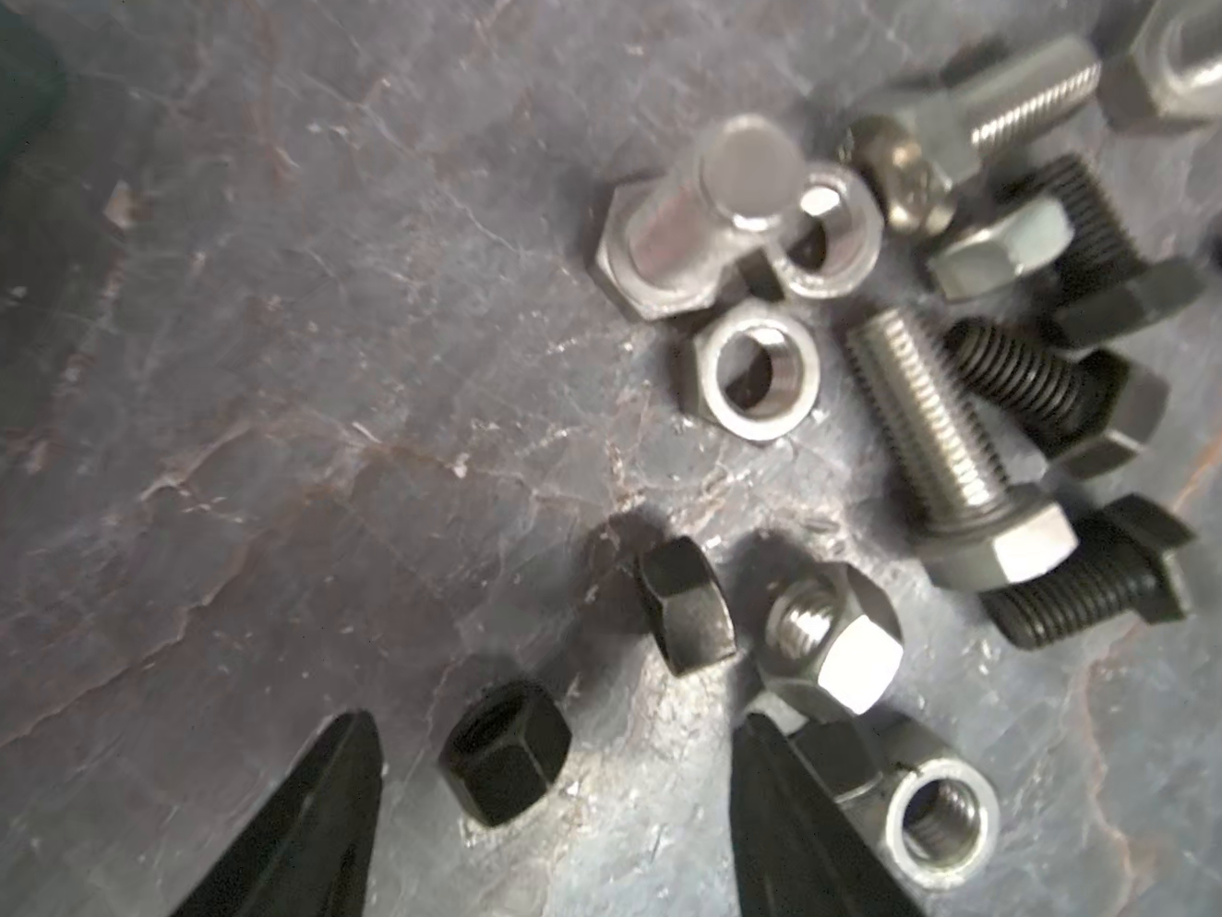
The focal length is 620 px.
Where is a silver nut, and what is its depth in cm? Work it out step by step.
Position in the image: (756, 355)
Edge pixels: (693, 339), (814, 402)
Size in the image = √((814 - 693)² + (402 - 339)²) = 136 px
Physical size ≈ 2.5 cm
Distance = focal length × physical size / size in the image = 620 × 2.5 / 136 = 11.4 cm
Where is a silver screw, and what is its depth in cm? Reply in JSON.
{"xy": [996, 532], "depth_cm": 10.9}
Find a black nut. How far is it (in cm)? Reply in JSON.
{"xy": [504, 752], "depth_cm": 10.3}
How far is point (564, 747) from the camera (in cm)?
11.1
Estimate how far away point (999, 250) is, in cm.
11.1
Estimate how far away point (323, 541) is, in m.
0.12
